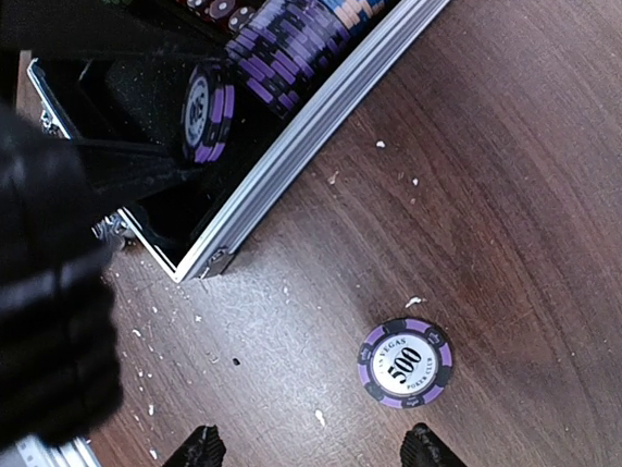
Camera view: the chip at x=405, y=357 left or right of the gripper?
right

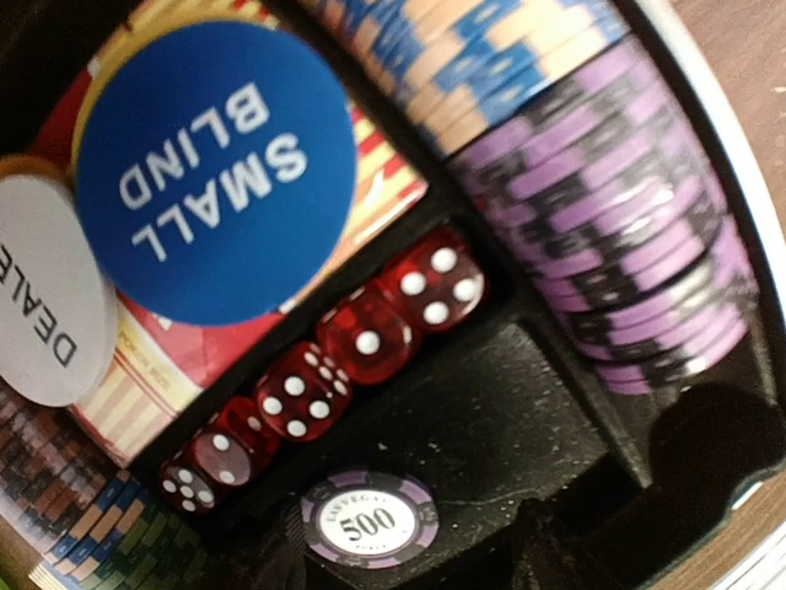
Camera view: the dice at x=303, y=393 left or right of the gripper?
left

